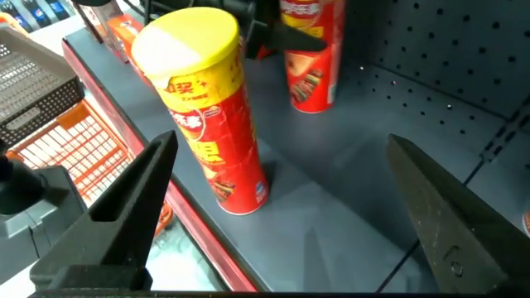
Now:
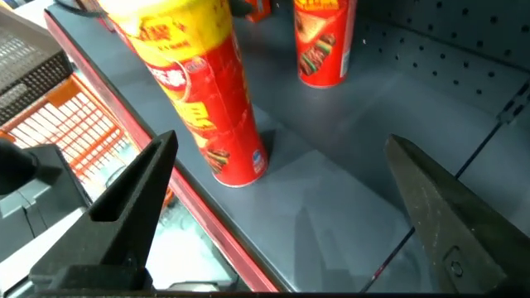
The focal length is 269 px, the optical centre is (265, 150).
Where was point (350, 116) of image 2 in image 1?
[346, 150]
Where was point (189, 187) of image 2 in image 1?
[194, 213]
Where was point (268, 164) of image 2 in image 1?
[269, 194]
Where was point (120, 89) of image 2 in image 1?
[131, 117]
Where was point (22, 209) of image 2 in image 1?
[28, 229]
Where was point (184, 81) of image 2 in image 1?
[200, 124]
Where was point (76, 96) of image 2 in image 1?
[85, 119]
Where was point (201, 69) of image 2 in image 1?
[216, 114]
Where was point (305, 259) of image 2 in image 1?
[302, 286]
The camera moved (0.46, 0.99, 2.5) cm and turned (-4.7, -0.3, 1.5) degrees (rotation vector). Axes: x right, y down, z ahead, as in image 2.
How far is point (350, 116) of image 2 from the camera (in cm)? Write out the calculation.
Match in image 1: (346, 150)
Lens distortion: small
Corrected for the turn = (346, 150) rotated by (4.7, 0.3, -1.5) degrees = (348, 126)
Parallax in y = 126 - 116 = 10 px
Pixels from centre = 126 - 150 = -24 px
Depth = (focal length · move down - pixels from centre · move ahead) / parallax = (269 · 0.99 - (-24) · 2.5) / 10 = (266.31 - (-60)) / 10 = 326.31 / 10 = 32.6 cm
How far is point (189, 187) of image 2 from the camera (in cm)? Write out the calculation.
Match in image 1: (194, 213)
Lens distortion: small
Corrected for the turn = (194, 213) rotated by (4.7, 0.3, -1.5) degrees = (198, 192)
Parallax in x = 198 - 189 = 9 px, too small to triangulate
Estimated depth ≈ 31.6 cm
